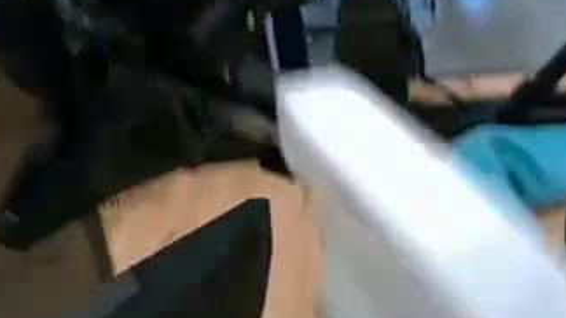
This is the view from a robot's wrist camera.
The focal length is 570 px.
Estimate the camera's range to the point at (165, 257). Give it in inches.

The camera is 3.3 in from the point at (165, 257).

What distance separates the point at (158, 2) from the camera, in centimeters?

The depth is 23.9 cm.

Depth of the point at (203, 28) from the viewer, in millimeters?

Approximately 250 mm.

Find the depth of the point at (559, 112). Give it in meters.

Approximately 0.601 m.

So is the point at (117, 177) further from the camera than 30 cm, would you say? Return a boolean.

False

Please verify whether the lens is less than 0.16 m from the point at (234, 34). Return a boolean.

False

